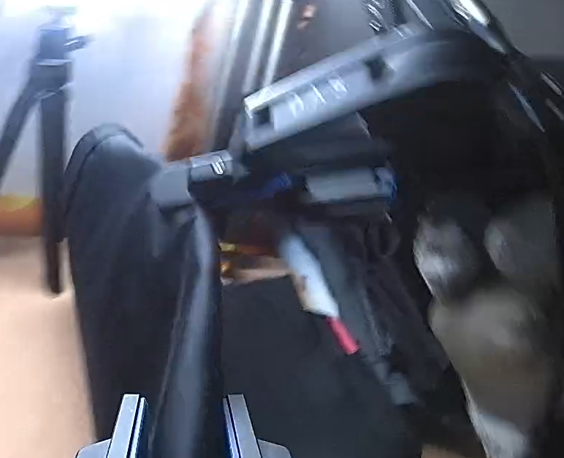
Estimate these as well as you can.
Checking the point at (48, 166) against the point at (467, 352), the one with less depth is the point at (467, 352).
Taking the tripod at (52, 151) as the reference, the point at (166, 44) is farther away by 4 in.
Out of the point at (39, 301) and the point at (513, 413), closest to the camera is the point at (513, 413).
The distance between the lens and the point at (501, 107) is 5 in.
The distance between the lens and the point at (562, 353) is 5 in.
